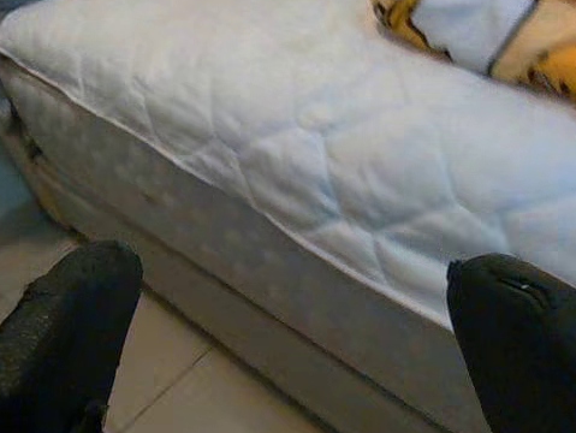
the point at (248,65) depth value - 22.8 inches
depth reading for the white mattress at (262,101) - 20.9 inches
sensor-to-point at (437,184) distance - 15.9 inches
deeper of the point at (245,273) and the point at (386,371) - the point at (245,273)
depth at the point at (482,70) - 18.1 inches
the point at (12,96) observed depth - 38.2 inches
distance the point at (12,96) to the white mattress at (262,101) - 27.8 inches
